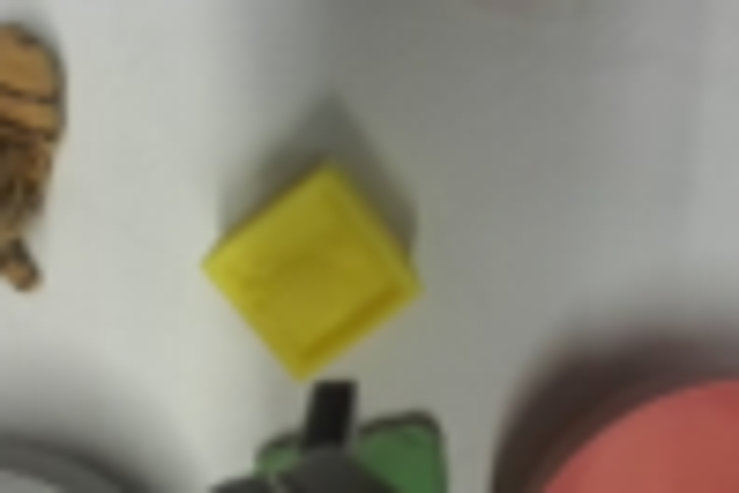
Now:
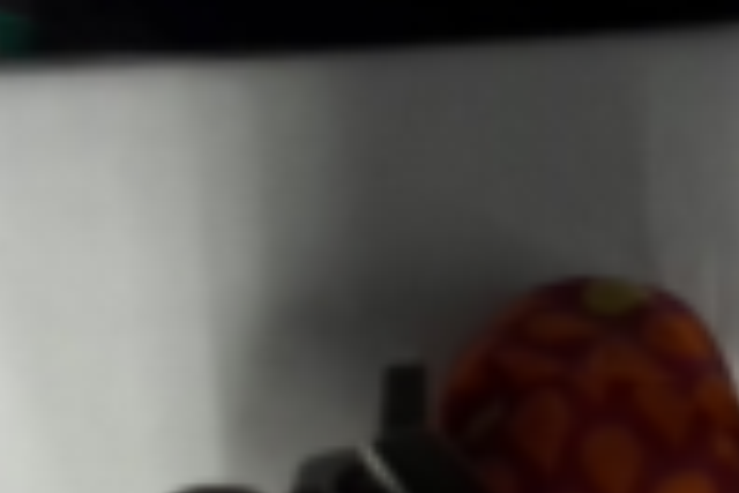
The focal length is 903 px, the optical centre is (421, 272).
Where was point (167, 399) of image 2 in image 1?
out of view
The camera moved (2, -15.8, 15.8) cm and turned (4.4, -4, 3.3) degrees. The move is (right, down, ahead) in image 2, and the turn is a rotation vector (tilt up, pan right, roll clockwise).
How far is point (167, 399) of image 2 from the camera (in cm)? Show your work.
Same point in image 1: out of view, so can't triangulate
Estimated depth ≈ 18.3 cm
